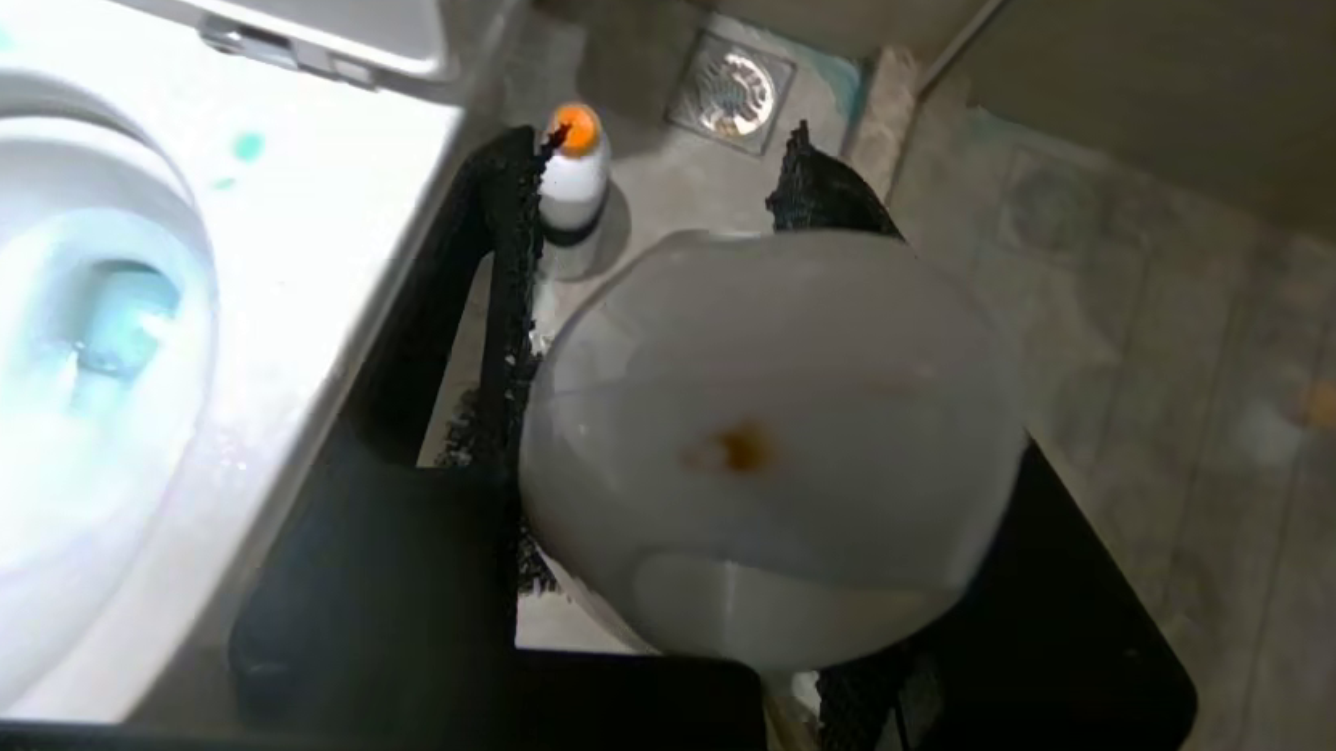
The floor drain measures 9.8 cm across.
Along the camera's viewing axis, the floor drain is 99.6 cm out.
